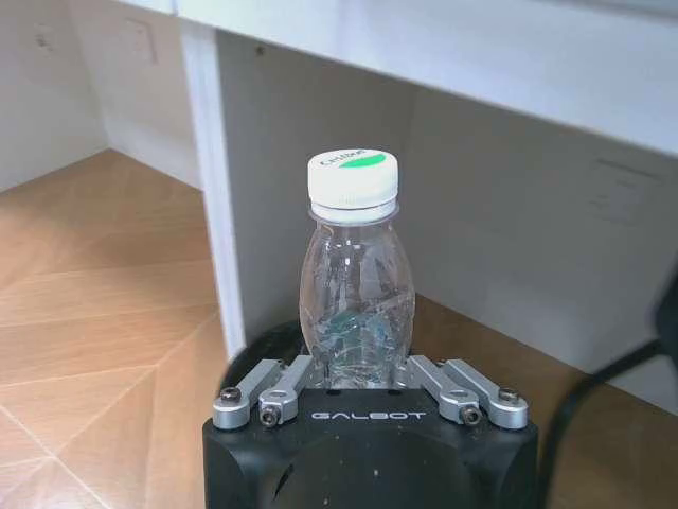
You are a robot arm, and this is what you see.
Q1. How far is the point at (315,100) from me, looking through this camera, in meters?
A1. About 0.474 m.

